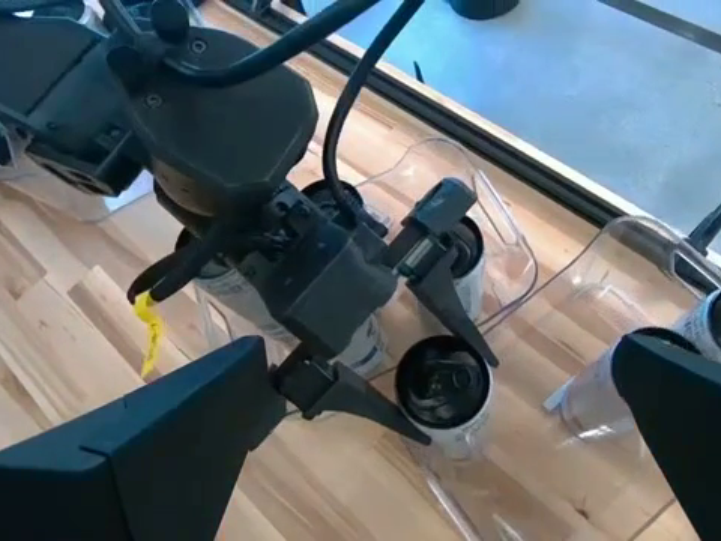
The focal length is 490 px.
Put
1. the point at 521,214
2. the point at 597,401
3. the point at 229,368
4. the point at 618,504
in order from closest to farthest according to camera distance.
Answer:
the point at 229,368 → the point at 597,401 → the point at 618,504 → the point at 521,214

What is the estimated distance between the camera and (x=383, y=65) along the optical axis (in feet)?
1.94

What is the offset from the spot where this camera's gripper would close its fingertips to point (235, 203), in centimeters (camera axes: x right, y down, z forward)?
(-6.9, -4.5, 8.8)

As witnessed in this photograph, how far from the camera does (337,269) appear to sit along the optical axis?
0.676 ft

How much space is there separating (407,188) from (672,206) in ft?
3.81

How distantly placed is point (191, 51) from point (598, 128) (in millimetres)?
1557

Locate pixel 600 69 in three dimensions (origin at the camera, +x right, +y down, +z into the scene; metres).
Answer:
(0.798, -0.669, 1.548)

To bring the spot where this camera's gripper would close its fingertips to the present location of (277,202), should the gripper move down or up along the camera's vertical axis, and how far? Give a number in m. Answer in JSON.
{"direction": "up", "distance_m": 0.053}

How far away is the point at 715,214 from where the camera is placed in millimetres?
407

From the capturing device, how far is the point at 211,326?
51.0 centimetres

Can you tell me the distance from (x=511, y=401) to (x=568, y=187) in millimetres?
226

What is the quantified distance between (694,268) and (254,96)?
418 mm

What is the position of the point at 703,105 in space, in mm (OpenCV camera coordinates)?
(1075, -516, 1424)

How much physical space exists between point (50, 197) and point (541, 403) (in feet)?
1.96

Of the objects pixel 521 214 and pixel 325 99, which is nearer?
pixel 521 214

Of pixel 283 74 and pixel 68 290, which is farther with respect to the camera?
pixel 68 290

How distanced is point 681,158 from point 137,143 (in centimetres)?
158.3

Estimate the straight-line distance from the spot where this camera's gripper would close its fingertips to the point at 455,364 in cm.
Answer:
17.5

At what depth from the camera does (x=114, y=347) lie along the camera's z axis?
521 millimetres

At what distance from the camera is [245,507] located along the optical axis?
43.5 centimetres

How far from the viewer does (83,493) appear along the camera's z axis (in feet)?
0.19

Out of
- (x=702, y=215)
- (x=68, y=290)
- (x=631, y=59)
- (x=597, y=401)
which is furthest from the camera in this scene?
(x=631, y=59)

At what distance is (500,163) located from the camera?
513mm

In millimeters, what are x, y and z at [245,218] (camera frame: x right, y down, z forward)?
(-53, -24, 234)

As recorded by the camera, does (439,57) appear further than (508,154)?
Yes

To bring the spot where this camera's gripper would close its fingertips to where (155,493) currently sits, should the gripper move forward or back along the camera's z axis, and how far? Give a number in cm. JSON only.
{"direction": "back", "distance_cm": 3.8}

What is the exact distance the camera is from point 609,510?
37.6cm
